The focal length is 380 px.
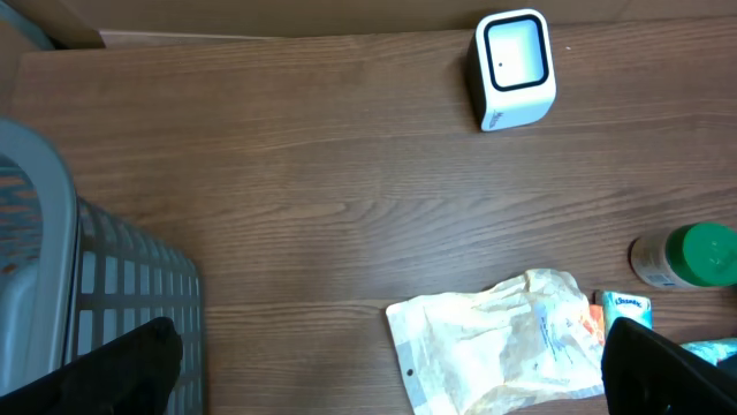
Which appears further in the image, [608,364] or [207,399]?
[207,399]

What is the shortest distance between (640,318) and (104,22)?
849mm

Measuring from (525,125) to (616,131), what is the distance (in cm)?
12.3

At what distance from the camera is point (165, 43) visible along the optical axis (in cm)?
58.8

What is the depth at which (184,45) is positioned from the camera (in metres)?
0.549

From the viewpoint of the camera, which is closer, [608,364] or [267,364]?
[608,364]

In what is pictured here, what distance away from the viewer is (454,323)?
424 mm

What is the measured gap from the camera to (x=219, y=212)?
488 millimetres

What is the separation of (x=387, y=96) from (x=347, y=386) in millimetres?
378

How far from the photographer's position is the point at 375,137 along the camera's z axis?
50.8cm

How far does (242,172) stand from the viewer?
1.642ft

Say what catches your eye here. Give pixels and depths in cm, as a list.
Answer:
- grey slatted plastic basket (69, 287): 19.0 cm

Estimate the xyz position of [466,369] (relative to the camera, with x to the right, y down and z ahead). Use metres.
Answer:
(0.107, 0.177, 0.410)

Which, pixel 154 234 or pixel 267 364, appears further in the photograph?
pixel 154 234

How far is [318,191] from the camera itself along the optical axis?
1.614 ft

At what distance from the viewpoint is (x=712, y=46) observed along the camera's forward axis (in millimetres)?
532

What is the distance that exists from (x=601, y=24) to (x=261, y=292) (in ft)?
1.997

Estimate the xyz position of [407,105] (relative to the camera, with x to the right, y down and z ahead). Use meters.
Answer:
(0.051, -0.142, 0.519)
